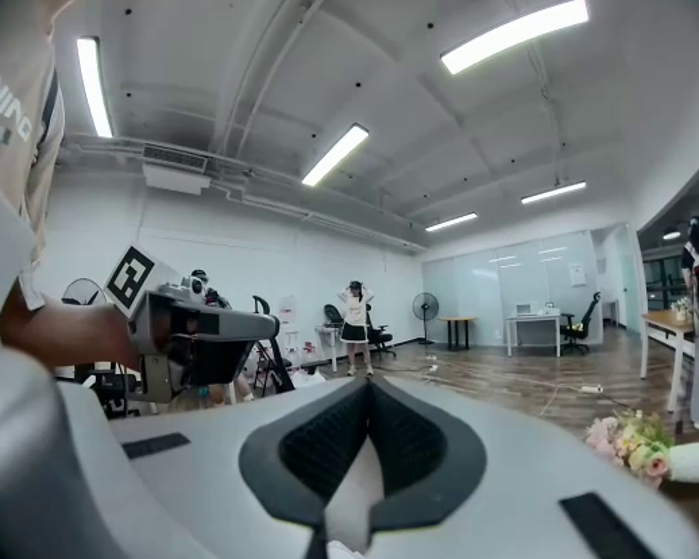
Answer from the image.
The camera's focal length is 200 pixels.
depth of the spot at pixel x=302, y=351: 3.35 m
lens-to-spot at pixel x=533, y=227 distance: 3.41 m
estimated 3D distance, the spot at pixel x=220, y=323 to the spot at pixel x=394, y=212: 5.59 m
true distance the spot at pixel x=518, y=284 to the spot at pixel x=533, y=227: 1.34 m
